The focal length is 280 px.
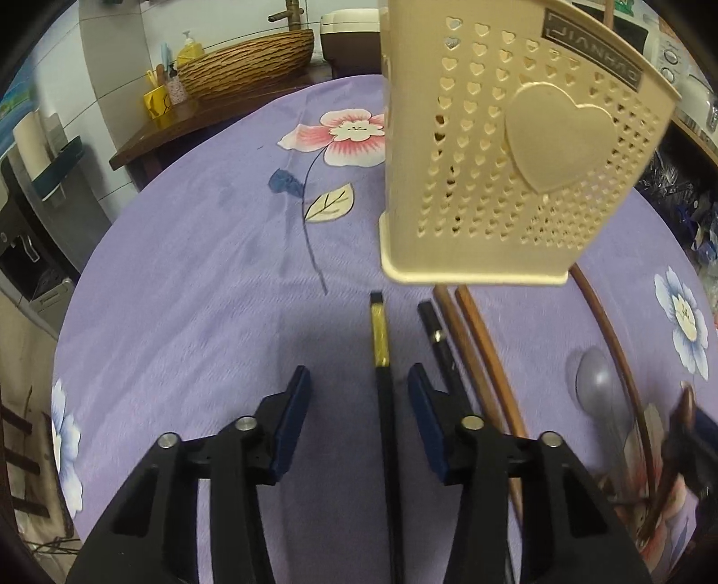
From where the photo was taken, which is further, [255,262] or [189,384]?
[255,262]

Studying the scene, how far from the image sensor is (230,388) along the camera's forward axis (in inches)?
4.81

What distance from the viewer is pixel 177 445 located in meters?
0.063

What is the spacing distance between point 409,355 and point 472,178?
0.086 metres

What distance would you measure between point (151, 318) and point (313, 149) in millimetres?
210

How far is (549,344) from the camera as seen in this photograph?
0.429ft

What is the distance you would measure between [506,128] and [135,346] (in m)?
0.224

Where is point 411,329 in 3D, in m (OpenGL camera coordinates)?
(0.027, -0.014, -0.139)

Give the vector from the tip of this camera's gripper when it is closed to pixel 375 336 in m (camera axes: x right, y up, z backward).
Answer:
(0.008, 0.018, -0.004)

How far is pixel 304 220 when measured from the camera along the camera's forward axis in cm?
18.2

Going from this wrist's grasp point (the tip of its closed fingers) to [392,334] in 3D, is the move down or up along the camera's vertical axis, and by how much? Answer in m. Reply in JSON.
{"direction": "up", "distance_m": 0.018}

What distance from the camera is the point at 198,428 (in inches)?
4.34

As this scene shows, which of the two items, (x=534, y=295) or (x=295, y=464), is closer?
(x=295, y=464)

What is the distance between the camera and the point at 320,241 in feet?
0.562

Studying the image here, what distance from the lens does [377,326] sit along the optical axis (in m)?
0.136

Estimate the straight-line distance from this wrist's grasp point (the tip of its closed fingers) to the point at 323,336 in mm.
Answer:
26

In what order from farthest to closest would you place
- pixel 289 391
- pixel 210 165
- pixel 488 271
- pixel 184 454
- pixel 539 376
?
pixel 210 165 → pixel 488 271 → pixel 539 376 → pixel 289 391 → pixel 184 454

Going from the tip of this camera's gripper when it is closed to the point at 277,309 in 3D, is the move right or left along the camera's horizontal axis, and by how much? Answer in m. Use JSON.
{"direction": "left", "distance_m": 0.045}

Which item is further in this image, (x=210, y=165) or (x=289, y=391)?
(x=210, y=165)

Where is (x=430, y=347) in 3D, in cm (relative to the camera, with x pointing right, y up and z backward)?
(3.5, -2.3, -13.3)

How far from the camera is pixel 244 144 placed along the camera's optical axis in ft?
0.853

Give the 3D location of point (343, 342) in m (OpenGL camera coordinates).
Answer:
(-0.008, -0.020, -0.136)

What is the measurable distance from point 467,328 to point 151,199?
12.72 inches

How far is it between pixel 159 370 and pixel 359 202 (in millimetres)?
174

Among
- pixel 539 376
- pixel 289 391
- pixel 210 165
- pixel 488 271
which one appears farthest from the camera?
pixel 210 165

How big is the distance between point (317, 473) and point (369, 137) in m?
0.292

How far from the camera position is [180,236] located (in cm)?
18.4
